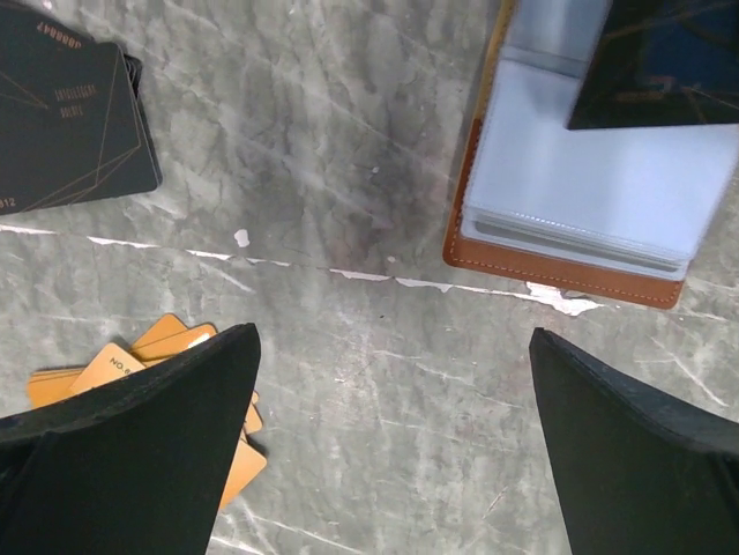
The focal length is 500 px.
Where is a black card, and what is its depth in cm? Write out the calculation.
Position in the image: (35, 135)
Edge pixels: (22, 49), (46, 206)
Span in the image = sqrt((46 - 22)**2 + (206 - 49)**2) = 159 px
Physical span ~ 5.6 cm
Depth = focal length * physical span / span in the image = 500 * 5.6 / 159 = 17.6 cm
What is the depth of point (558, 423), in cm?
12.3
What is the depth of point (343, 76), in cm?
18.7
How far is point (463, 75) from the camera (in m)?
0.188
